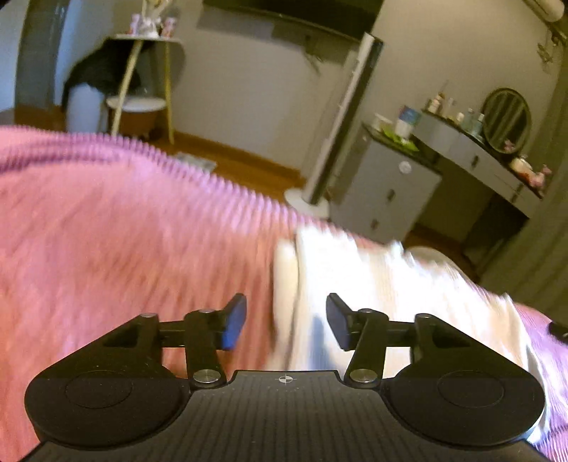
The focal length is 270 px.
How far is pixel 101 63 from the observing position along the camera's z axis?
1.076 meters

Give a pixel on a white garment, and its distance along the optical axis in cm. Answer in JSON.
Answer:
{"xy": [373, 281], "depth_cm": 29.7}

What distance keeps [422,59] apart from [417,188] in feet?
2.476

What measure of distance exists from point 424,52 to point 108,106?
6.183 feet

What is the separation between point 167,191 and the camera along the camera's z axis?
0.318 m

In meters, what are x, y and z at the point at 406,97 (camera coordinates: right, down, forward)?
(0.675, -0.760, 1.223)

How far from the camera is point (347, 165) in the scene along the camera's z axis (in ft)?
4.291

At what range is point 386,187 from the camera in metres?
1.177

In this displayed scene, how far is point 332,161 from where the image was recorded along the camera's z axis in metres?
1.320

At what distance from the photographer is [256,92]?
4.690ft

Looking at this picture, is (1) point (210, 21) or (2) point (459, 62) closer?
(2) point (459, 62)

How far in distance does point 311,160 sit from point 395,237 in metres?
0.665

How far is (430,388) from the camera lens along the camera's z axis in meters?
0.050

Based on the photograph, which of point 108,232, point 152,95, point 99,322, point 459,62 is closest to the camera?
point 99,322

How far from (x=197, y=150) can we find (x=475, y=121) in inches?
67.73

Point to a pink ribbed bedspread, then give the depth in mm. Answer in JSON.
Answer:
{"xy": [107, 231], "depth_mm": 235}

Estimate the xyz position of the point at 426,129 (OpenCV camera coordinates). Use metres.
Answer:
(0.731, -0.542, 1.150)

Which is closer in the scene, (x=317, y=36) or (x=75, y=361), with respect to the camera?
(x=75, y=361)

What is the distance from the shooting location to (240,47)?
127.4 centimetres
